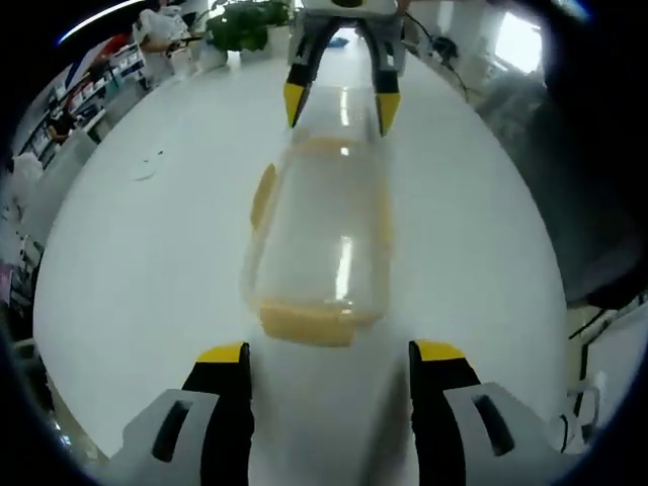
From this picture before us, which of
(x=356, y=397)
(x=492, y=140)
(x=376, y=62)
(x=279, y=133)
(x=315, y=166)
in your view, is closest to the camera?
(x=356, y=397)

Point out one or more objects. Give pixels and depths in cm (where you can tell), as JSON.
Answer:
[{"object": "white counter", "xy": [152, 263], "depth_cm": 16.4}, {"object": "potted green plant", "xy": [246, 24]}, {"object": "clear container", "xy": [322, 238]}]

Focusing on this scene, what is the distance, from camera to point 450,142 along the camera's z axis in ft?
0.818

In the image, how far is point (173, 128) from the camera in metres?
0.288

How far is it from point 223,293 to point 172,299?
0.056 m

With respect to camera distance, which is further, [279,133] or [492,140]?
[492,140]

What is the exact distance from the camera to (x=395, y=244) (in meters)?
0.174

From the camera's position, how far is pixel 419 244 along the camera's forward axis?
174 millimetres

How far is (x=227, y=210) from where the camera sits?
19.1 cm

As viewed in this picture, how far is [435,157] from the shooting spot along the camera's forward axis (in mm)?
230

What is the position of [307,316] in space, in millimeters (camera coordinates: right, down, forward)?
(-16, 52, 146)

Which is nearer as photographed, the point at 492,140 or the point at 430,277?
the point at 430,277

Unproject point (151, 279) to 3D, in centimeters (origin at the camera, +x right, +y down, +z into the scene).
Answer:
(-17.8, 3.7, 15.6)

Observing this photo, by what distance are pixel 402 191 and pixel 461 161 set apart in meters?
0.119

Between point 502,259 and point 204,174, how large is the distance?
0.345 m

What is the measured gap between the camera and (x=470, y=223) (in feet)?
0.608

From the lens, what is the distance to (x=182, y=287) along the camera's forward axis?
155mm

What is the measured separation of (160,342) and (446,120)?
479 mm
